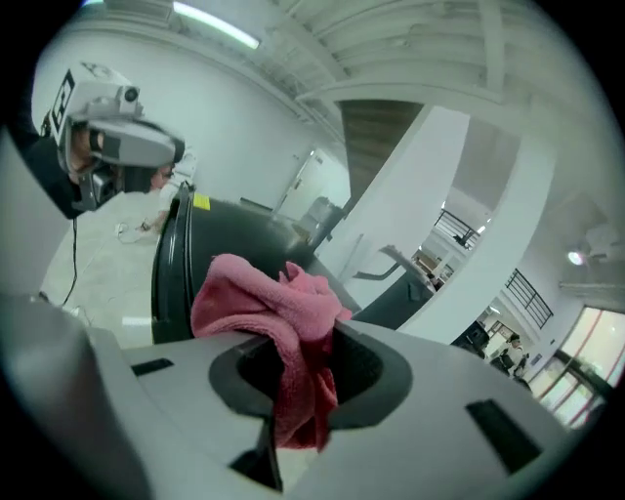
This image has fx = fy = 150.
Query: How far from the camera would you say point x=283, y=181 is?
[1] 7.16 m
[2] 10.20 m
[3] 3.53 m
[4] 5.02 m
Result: 3
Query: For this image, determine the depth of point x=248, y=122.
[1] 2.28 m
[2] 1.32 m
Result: 1
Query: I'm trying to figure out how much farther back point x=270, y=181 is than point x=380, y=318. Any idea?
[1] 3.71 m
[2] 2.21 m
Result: 2
